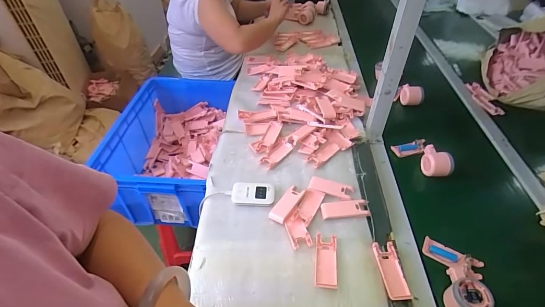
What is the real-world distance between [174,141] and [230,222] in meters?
0.63

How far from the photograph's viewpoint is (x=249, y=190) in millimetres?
668

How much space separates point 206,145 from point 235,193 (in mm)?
455

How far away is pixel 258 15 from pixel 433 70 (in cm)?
82.1

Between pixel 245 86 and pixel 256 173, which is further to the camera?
pixel 245 86

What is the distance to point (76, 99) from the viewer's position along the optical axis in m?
1.60

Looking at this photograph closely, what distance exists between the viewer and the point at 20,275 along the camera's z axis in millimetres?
180

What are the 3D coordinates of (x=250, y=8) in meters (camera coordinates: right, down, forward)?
(-0.102, -0.679, 1.378)

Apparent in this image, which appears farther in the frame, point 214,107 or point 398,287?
point 214,107

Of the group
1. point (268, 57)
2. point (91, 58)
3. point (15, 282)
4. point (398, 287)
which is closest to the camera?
point (15, 282)

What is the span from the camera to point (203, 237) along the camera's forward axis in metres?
0.60

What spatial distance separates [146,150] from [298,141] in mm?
644

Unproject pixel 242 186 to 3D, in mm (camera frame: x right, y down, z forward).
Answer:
(-70, 76, 684)

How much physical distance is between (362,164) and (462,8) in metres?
1.28

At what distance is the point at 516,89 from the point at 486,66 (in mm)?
144

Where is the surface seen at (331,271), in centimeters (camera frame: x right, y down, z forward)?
(10.8, 21.4, 53.5)

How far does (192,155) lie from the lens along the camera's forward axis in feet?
3.39

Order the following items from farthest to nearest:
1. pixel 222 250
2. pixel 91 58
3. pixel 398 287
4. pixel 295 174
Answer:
pixel 91 58
pixel 295 174
pixel 222 250
pixel 398 287

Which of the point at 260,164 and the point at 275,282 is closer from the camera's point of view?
the point at 275,282

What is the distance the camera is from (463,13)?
1446mm

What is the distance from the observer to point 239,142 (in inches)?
31.86

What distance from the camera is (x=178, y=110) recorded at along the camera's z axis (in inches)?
47.59

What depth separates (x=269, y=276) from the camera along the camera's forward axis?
53.9 cm
